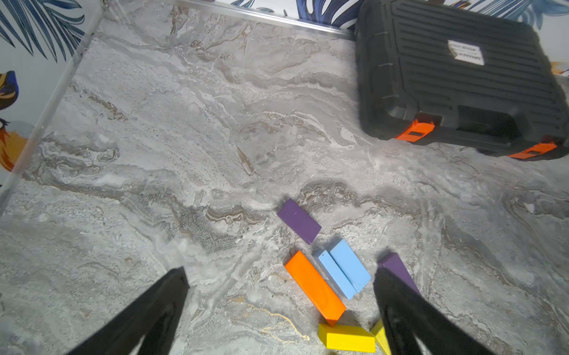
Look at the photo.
To grasp the orange block @ (x=299, y=266), what opening width is needed?
about 3cm
Give your best guess for how wide the purple block @ (x=291, y=213) is.
about 3cm
Along its longest axis, how long is the purple block @ (x=291, y=213)?
about 6cm
